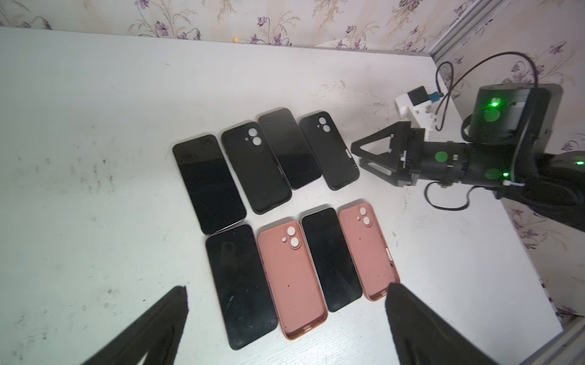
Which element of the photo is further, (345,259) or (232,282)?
(345,259)

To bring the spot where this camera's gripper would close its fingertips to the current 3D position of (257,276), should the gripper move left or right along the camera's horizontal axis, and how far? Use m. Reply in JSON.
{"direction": "left", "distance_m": 0.047}

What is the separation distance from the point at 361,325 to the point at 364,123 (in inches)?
14.70

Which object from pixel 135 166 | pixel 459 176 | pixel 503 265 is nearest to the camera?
pixel 459 176

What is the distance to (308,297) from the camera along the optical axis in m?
0.321

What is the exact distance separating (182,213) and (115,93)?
22.0 cm

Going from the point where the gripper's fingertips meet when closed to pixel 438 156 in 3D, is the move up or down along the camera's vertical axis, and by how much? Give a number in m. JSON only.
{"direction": "up", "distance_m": 0.081}

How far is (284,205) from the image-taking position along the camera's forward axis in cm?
35.8

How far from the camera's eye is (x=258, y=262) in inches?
12.33

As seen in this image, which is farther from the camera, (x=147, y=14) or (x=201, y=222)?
(x=147, y=14)

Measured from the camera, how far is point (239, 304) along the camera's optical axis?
0.292 metres

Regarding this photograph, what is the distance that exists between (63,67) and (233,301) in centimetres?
43.4

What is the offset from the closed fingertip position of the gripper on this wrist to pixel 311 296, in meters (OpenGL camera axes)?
(0.036, -0.122, -0.228)

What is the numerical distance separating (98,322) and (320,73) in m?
0.550

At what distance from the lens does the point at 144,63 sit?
36.6 cm

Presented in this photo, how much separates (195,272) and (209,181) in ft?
0.414

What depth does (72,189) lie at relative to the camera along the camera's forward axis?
0.923 ft

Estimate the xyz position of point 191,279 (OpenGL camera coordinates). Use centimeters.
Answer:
(-13.7, -13.1, -28.8)

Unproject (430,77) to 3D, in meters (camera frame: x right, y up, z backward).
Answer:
(0.415, 0.280, -0.598)

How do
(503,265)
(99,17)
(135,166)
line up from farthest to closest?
(503,265), (99,17), (135,166)

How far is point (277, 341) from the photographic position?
294 mm

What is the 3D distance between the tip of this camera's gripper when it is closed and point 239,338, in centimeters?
24.8

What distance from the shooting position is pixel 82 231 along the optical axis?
0.887 ft

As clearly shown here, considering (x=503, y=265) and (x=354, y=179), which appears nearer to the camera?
(x=354, y=179)

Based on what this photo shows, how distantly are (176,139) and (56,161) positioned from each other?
0.153 m

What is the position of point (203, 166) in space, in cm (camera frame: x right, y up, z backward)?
(-13.9, 2.1, -33.4)

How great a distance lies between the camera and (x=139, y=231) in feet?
0.946
